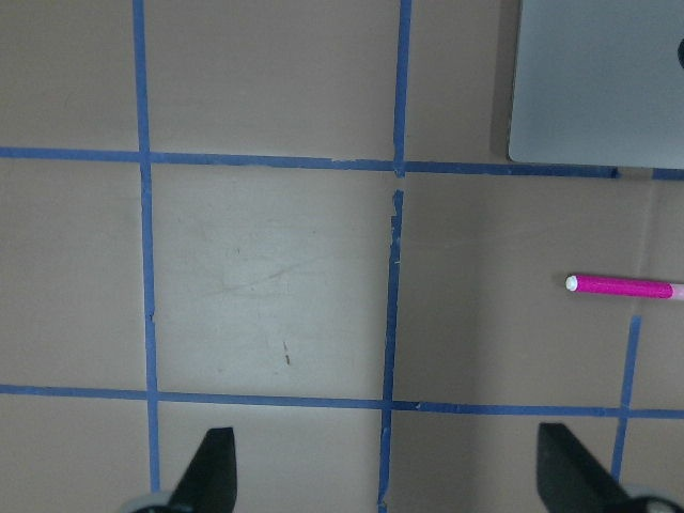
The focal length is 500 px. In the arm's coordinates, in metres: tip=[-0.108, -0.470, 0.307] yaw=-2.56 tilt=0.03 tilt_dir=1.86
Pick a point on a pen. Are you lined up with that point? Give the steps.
Pen: at (625, 284)
Going straight down, the gripper lands at: (363, 268)
Offset right in the picture ≈ 0.250 m
Offset up in the picture ≈ -0.018 m
Picture right, in the arm's axes = (cos(yaw), sin(yaw)) = (cos(-2.56), sin(-2.56)) = (-0.836, -0.549)
Picture up, in the arm's axes = (-sin(yaw), cos(yaw)) = (0.549, -0.836)
Move = offset right · picture right + offset up · picture up = 0.250 · (-0.836, -0.549) + (-0.018) · (0.549, -0.836) = (-0.219, -0.122) m
Target = tip + move = (-0.108, -0.470) + (-0.219, -0.122) = (-0.327, -0.592) m
Length of the move = √((-0.219)² + (-0.122)²) = 0.251 m
Lined up (within 0.02 m)? 0.251 ≥ 0.02, so no
